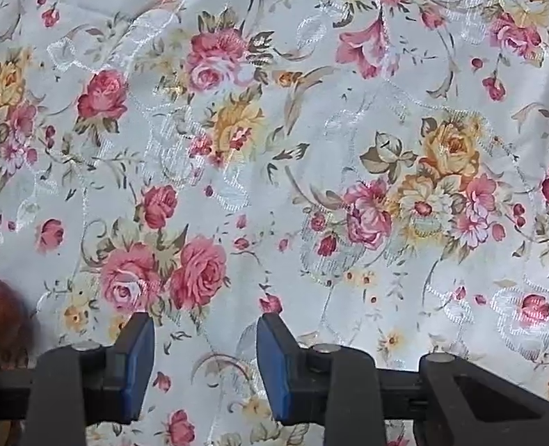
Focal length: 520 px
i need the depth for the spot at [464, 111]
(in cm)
20.6 cm
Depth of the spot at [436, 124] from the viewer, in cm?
20.6 cm
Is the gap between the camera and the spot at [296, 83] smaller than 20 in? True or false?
True
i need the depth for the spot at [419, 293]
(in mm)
203 mm
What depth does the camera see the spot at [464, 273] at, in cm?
20.3 cm
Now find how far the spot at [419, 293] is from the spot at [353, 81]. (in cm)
9.0 cm
